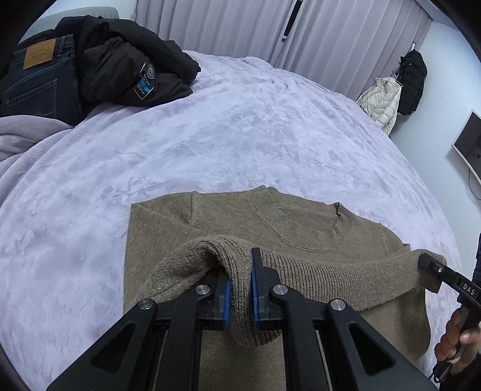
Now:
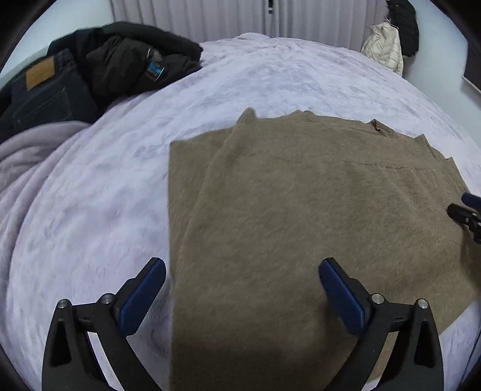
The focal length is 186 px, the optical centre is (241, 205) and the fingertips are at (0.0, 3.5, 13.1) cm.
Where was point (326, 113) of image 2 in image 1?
[291, 190]
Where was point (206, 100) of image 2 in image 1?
[179, 147]
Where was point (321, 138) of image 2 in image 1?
[274, 227]
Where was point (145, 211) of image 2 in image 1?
[105, 266]
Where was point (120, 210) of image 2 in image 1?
[83, 256]
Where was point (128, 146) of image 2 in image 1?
[97, 180]
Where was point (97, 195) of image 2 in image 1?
[64, 230]
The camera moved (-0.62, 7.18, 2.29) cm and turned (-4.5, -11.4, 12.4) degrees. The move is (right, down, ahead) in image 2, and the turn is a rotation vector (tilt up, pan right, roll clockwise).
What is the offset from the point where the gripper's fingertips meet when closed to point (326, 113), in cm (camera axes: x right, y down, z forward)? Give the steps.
Same point in image 1: (291, 190)
Lens distortion: too large to triangulate
Depth by eye: about 23.5 cm
Right of the camera: about 12.9 cm
Down from the camera: about -13.8 cm
Offset = (right, down, depth) - fingertips = (12.9, -13.8, 23.5) - (0.0, 3.5, 13.1) = (12.9, -17.3, 10.4) cm
Between the fingers? no
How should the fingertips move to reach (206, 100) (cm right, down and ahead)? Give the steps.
Same point in image 1: (179, 147)
Lens distortion: too large to triangulate
Depth by eye: about 27.1 cm
Right of the camera: about -6.0 cm
Down from the camera: about -17.4 cm
Offset = (right, down, depth) - fingertips = (-6.0, -17.4, 27.1) - (0.0, 3.5, 13.1) = (-6.0, -20.9, 14.0) cm
Between the fingers? no
